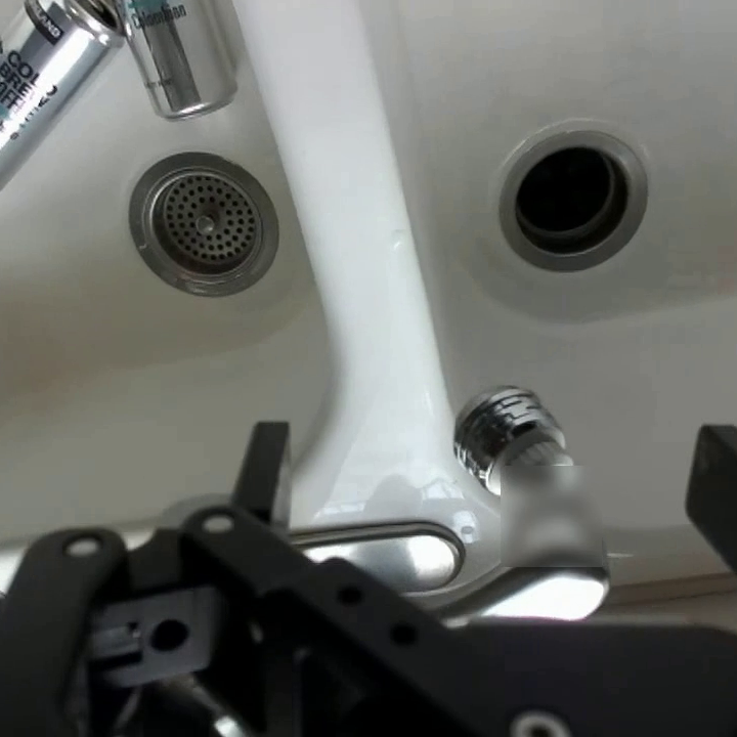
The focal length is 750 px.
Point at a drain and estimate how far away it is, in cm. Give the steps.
Position in the image: (202, 206)
Edges: (131, 224), (276, 224)
Size in pixels = 276 - 131 = 145 px
Actual size ~ 11.4 cm
Distance = focal length * actual size / size in pixels = 750 * 11.4 / 145 = 59.0 cm
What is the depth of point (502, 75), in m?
0.556
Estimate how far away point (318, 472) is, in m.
0.437
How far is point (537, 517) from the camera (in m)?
0.226
